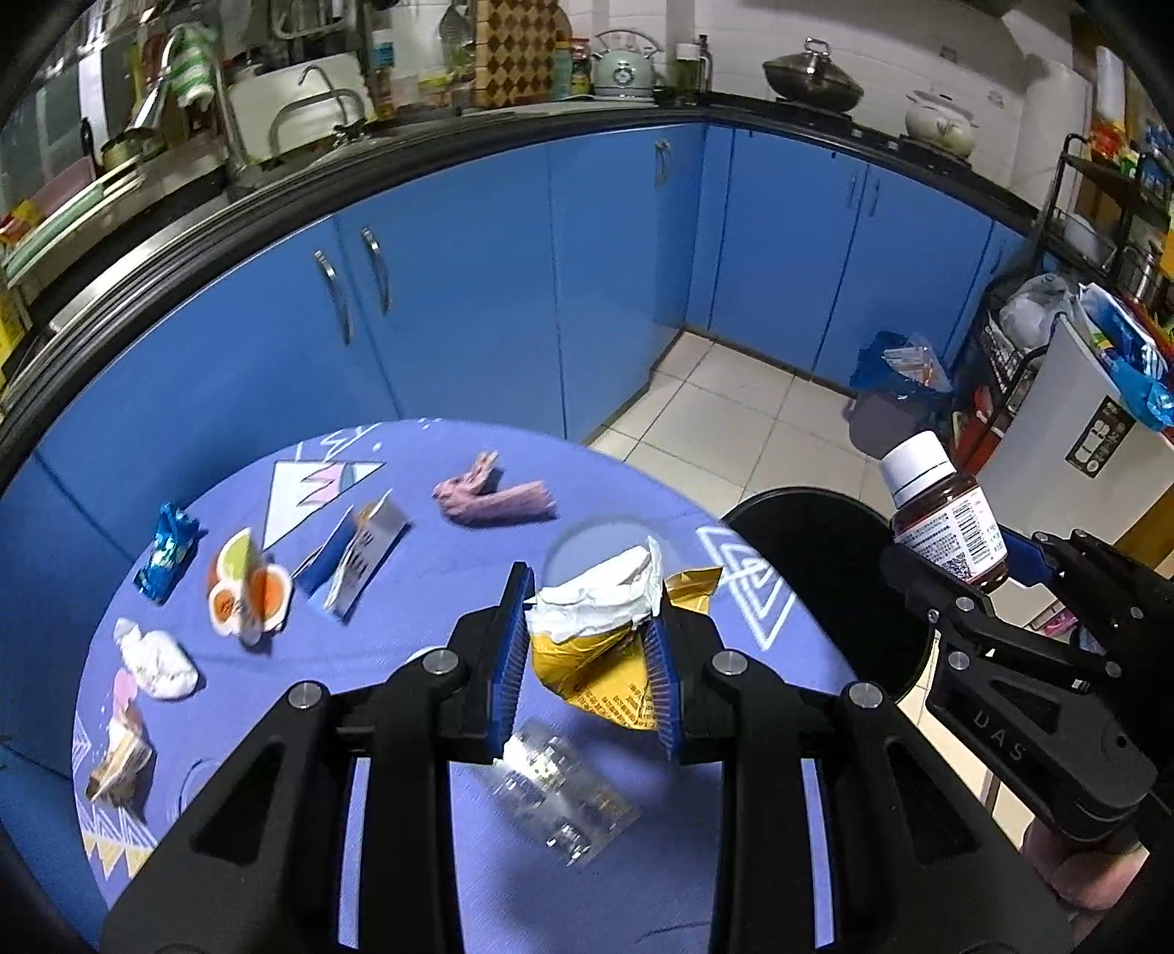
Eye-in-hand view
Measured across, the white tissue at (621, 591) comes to 1.5 centimetres.
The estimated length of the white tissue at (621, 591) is 3.3 centimetres.
